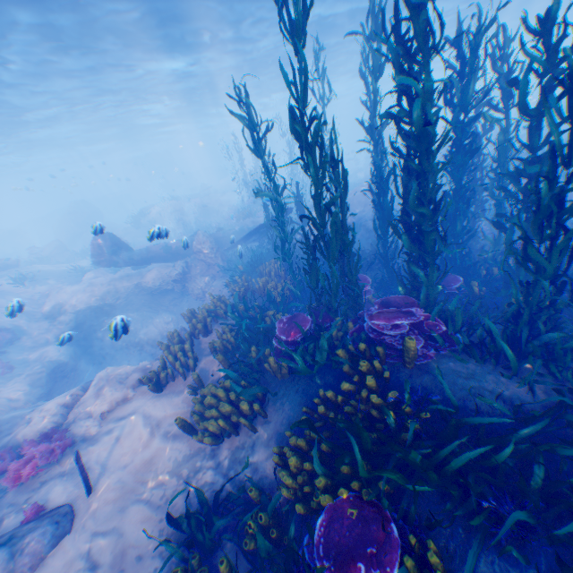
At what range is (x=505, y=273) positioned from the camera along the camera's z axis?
7.09 m

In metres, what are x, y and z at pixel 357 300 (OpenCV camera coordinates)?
(1.68, 0.33, 6.75)

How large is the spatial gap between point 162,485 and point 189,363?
2720 millimetres

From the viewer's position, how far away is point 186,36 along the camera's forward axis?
1712cm

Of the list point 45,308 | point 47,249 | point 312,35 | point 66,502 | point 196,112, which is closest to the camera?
point 66,502

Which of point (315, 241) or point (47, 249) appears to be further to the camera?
point (47, 249)

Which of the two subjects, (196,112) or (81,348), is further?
(196,112)

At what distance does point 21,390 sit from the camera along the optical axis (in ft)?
37.0

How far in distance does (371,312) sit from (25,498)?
8.25m

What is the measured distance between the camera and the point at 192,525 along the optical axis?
14.1 feet

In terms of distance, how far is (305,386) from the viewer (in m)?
6.01

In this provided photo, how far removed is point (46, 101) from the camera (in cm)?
2162

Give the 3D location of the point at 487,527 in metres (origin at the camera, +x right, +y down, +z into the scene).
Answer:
(2.37, 2.85, 3.38)

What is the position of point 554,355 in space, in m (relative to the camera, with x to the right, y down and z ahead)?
(4.47, 1.16, 4.77)

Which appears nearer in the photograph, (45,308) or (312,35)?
(45,308)

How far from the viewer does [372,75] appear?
7781mm

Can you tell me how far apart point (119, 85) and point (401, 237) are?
26.5 m

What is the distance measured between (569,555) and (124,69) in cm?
2791

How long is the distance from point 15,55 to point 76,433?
63.6 ft

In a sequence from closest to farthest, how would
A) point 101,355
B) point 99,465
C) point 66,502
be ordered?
point 66,502
point 99,465
point 101,355

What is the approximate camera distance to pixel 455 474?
3.74m

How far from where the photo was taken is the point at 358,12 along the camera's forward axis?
19.9 metres

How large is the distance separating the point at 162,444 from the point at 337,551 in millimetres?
4522
